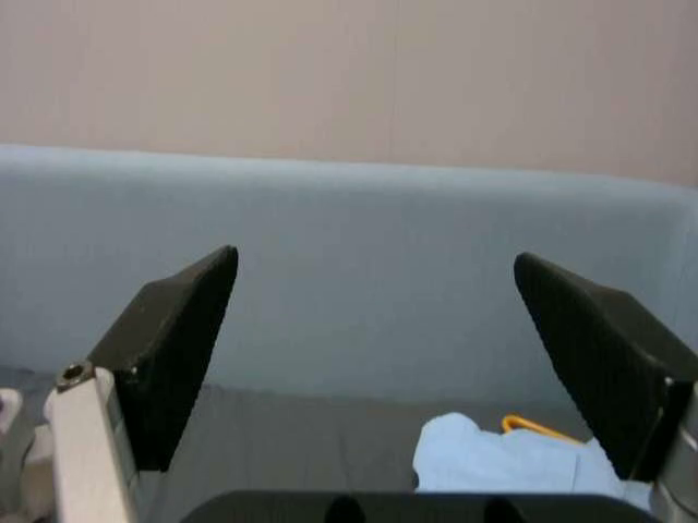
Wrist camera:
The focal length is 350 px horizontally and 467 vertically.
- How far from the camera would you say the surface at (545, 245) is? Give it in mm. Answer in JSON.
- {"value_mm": 725}
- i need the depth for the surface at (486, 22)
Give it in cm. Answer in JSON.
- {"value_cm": 78.4}
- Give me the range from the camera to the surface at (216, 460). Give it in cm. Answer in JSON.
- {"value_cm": 53.5}
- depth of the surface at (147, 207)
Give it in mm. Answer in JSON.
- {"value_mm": 743}
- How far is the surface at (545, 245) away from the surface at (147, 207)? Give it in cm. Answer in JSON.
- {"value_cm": 83.5}
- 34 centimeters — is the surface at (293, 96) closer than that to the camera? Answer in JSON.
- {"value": false}
